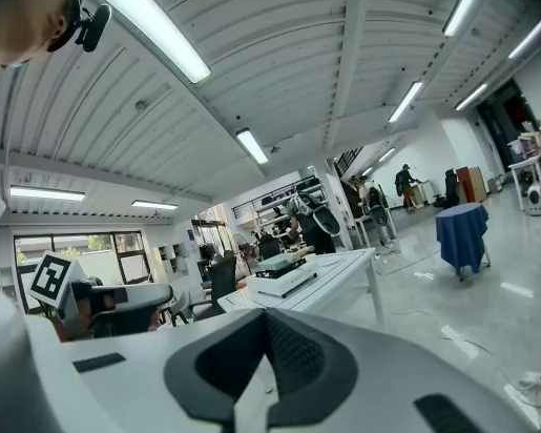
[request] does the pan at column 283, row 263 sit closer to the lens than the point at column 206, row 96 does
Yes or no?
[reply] yes
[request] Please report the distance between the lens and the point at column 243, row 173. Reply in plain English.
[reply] The point at column 243, row 173 has a depth from the camera of 4.11 metres.
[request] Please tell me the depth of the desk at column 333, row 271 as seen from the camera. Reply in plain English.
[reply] From the lens, the desk at column 333, row 271 is about 0.70 metres away.
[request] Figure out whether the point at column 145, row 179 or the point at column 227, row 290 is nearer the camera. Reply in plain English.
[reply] For the point at column 227, row 290 versus the point at column 145, row 179, closer to the camera is the point at column 227, row 290.
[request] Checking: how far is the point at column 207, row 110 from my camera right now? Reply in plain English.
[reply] The point at column 207, row 110 is at a depth of 1.63 metres.
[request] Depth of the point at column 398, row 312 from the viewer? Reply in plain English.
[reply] In camera coordinates, the point at column 398, row 312 has a depth of 1.07 metres.
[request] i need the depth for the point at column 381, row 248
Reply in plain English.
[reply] The range from the camera to the point at column 381, row 248 is 2.94 metres.
